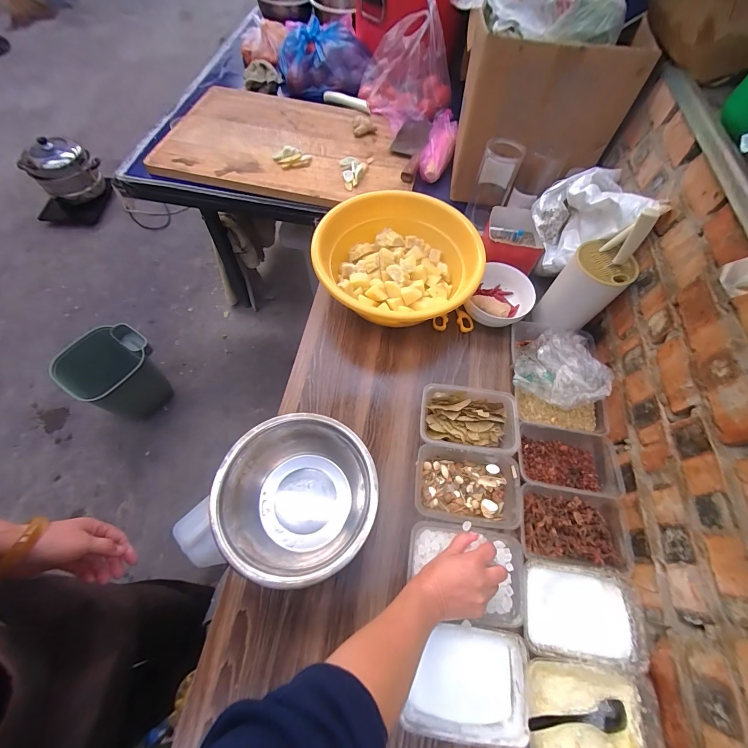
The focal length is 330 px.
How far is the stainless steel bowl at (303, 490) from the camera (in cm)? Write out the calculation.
Endpoints: (293, 413), (293, 588)
True size: about 27.5 cm
Size in pixels = 588 - 413 = 175 px
Depth = focal length * true size / size in pixels = 330 * 27.5 / 175 = 51.9 cm
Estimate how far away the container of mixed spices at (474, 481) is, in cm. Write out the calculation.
Endpoints: (415, 478), (521, 496)
True size: about 18.4 cm
Size in pixels = sqrt((521 - 415)^2 + (496 - 478)^2) = 108 px
Depth = focal length * true size / size in pixels = 330 * 18.4 / 108 = 56.2 cm
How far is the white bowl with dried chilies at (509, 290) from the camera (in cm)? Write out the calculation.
Endpoints: (516, 268), (487, 326)
True size: about 14.3 cm
Size in pixels = sqrt((516 - 487)^2 + (326 - 268)^2) = 65 px
Depth = focal length * true size / size in pixels = 330 * 14.3 / 65 = 72.6 cm
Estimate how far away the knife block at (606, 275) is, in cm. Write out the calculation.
Endpoints: (538, 324), (665, 210)
True size: about 31.9 cm
Size in pixels = sqrt((665 - 538)^2 + (324 - 210)^2) = 171 px
Depth = focal length * true size / size in pixels = 330 * 31.9 / 171 = 61.6 cm
